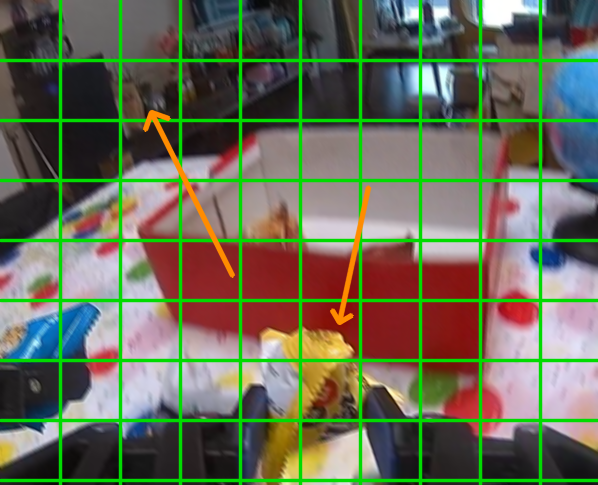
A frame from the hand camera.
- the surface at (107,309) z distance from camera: 482 mm.
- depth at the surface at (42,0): 2188 mm.
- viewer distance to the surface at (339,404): 130 mm.
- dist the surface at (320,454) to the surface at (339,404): 187 mm.
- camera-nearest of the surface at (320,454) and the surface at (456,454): The surface at (456,454).
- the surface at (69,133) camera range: 2317 mm.
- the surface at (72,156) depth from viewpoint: 2361 mm.
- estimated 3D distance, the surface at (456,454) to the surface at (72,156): 2660 mm.
